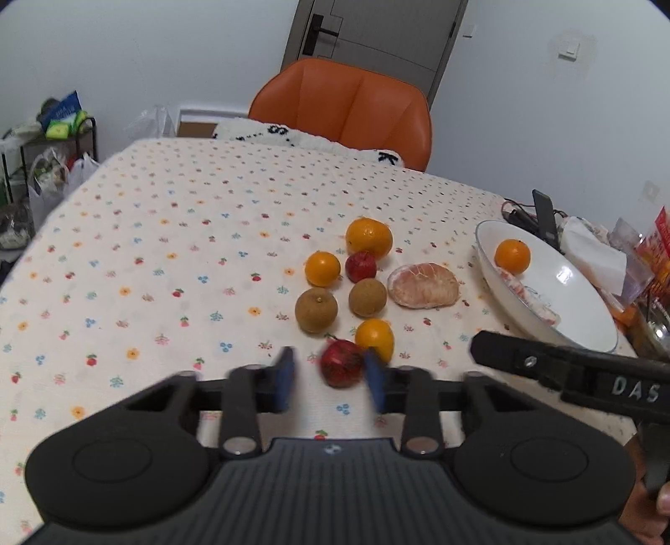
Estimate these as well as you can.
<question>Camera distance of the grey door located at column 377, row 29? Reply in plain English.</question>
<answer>Seen from the camera, the grey door located at column 377, row 29 lies at a depth of 122.0 cm.</answer>
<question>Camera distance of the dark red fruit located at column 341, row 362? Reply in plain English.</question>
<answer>Seen from the camera, the dark red fruit located at column 341, row 362 lies at a depth of 15.5 cm.</answer>
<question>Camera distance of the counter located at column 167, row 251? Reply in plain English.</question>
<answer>Seen from the camera, the counter located at column 167, row 251 lies at a depth of 20.9 cm.</answer>
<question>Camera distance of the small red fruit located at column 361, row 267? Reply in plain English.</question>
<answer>Seen from the camera, the small red fruit located at column 361, row 267 lies at a depth of 22.8 cm.</answer>
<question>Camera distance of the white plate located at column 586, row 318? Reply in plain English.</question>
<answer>Seen from the camera, the white plate located at column 586, row 318 lies at a depth of 27.1 cm.</answer>
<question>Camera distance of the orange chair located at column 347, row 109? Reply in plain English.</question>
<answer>Seen from the camera, the orange chair located at column 347, row 109 lies at a depth of 74.5 cm.</answer>
